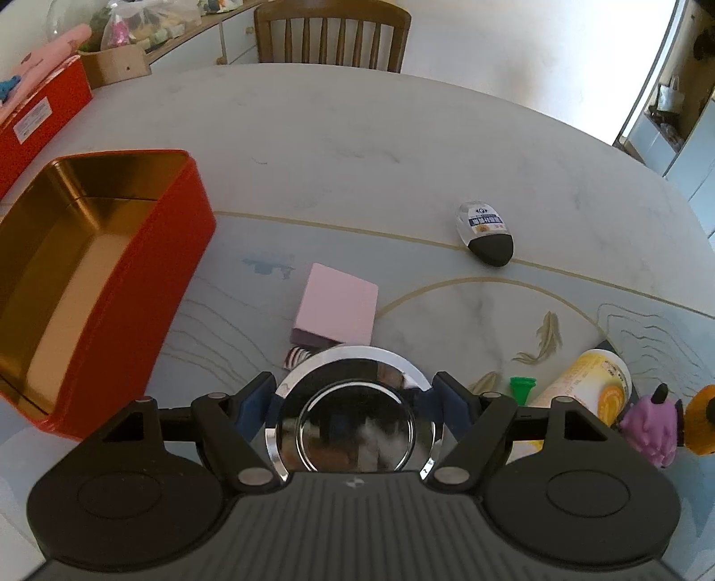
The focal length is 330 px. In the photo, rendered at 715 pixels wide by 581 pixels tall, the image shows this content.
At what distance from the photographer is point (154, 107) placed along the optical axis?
0.33m

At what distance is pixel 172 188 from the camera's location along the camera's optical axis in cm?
16.3

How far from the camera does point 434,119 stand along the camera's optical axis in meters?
0.32

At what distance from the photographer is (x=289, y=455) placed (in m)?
0.12

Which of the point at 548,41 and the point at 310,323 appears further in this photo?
the point at 548,41

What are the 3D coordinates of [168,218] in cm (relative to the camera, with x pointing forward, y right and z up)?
(16.6, -10.5, 4.5)

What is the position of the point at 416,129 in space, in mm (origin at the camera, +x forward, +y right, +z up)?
(305, 63, 171)

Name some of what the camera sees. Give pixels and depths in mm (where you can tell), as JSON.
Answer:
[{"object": "yellow-white bottle", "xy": [586, 380], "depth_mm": 140}, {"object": "red lid", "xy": [35, 120]}, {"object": "pink box", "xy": [338, 308], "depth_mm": 181}, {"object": "open red tin box", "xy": [90, 277], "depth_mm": 201}, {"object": "wooden chair", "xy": [333, 10]}, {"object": "black-capped small bottle", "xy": [484, 233], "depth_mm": 218}]

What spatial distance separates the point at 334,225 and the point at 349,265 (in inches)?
1.42

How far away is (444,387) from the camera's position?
0.12 m

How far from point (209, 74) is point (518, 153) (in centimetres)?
43.0

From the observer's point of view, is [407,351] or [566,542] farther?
[407,351]

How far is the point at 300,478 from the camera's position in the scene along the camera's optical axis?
0.189ft

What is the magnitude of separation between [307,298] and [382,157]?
167 millimetres

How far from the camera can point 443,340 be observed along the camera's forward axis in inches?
7.61

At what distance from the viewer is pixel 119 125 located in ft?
1.03

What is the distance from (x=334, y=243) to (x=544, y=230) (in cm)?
17.7

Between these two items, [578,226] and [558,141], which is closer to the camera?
[578,226]
